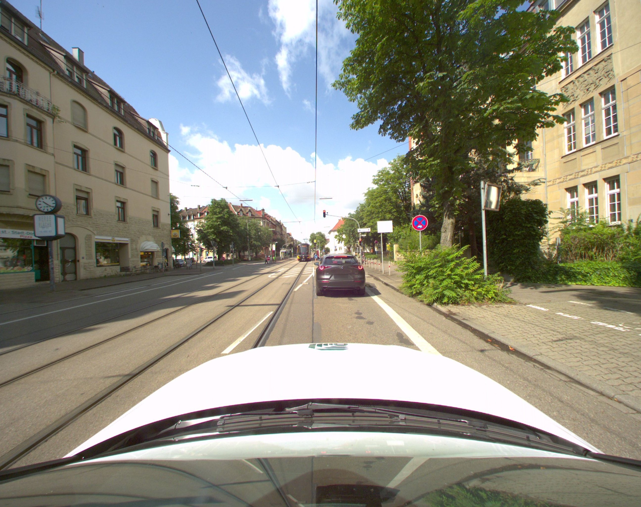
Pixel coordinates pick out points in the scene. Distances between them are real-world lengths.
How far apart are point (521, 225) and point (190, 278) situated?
2264 cm

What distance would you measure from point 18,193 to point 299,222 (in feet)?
74.6

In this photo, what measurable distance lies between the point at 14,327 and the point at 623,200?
2201cm

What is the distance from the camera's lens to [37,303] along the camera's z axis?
416 inches

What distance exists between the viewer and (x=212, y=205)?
155 feet

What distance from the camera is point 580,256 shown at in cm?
1139

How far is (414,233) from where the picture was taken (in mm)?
23525

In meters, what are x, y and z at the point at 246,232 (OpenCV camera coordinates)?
(-19.12, -4.65, 58.17)

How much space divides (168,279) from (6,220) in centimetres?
932

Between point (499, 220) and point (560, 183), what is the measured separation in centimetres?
794

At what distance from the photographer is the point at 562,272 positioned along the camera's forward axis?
8698mm

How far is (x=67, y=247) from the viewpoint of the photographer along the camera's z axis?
17927 millimetres

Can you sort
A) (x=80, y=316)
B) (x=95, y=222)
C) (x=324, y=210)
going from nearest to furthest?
(x=80, y=316) → (x=95, y=222) → (x=324, y=210)

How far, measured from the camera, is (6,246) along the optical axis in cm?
1659

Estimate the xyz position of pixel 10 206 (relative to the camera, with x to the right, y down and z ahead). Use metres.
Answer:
(-18.06, -2.58, 13.77)

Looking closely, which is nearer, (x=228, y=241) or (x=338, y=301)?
(x=338, y=301)

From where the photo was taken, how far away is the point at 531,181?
41.4 feet

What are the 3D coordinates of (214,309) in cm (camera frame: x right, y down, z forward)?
(-320, 164, 693)

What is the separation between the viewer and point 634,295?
620cm

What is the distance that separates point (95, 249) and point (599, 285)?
30801mm

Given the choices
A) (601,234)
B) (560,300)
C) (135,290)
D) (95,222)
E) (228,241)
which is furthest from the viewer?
(228,241)

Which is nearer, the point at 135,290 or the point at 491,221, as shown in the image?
the point at 491,221
